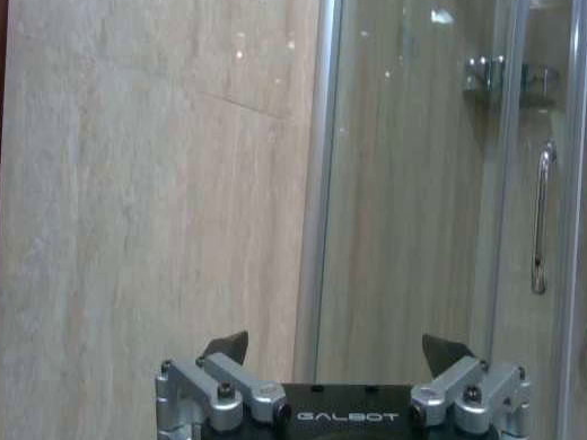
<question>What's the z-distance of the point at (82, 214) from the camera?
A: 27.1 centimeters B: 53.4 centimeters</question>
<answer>B: 53.4 centimeters</answer>
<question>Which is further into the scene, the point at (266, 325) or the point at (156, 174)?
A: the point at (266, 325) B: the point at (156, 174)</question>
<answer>A: the point at (266, 325)</answer>
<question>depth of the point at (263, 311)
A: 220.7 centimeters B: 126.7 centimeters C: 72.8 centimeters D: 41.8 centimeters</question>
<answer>C: 72.8 centimeters</answer>
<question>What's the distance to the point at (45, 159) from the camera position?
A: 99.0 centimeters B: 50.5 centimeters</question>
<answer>B: 50.5 centimeters</answer>
